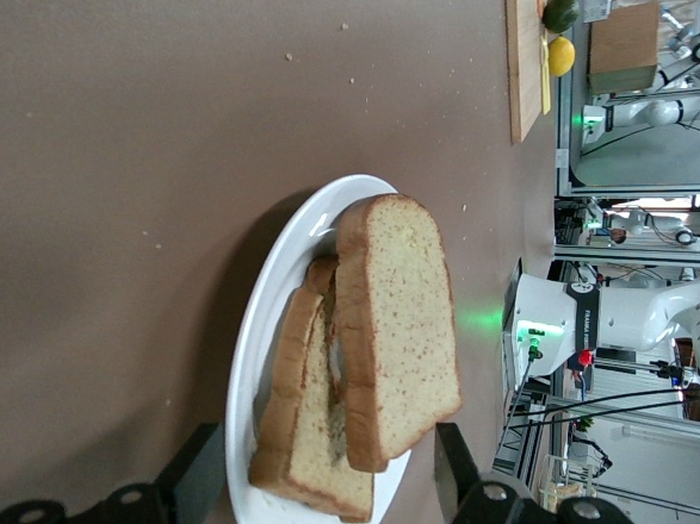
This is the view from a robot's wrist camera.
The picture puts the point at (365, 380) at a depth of 23 centimeters.
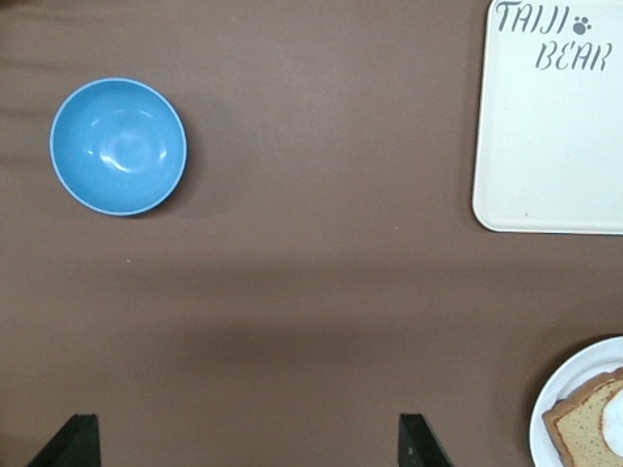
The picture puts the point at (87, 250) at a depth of 56 centimeters.
